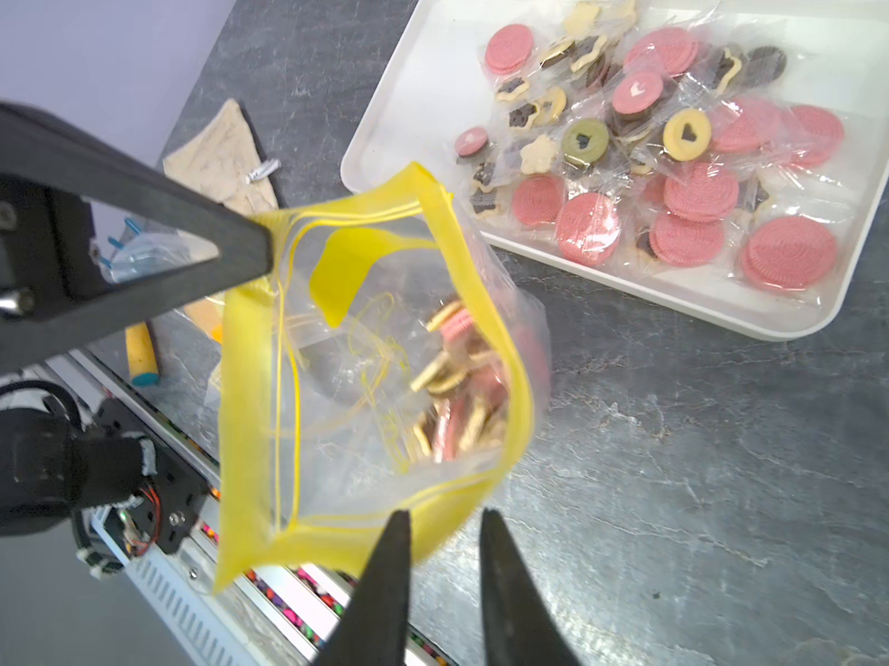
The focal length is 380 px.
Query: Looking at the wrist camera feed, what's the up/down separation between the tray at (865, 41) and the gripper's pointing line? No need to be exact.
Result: 133 millimeters up
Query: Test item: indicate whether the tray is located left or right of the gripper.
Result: right
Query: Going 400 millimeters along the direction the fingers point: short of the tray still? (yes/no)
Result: no
